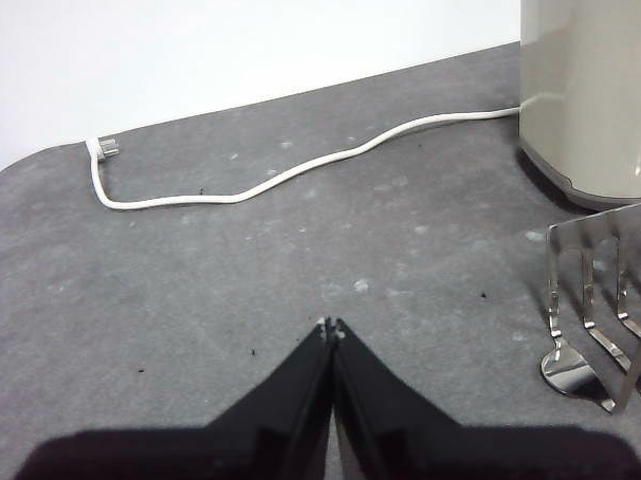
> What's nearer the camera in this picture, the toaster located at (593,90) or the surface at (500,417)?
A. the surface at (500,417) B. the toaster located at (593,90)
A
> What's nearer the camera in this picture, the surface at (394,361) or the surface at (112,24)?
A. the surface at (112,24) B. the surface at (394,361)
B
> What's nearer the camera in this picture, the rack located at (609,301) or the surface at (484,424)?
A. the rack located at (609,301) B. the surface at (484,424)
B
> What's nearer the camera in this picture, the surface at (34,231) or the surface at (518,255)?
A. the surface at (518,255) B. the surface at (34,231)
A
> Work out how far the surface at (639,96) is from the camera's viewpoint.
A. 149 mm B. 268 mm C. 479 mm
B
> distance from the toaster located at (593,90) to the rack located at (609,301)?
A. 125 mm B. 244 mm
A
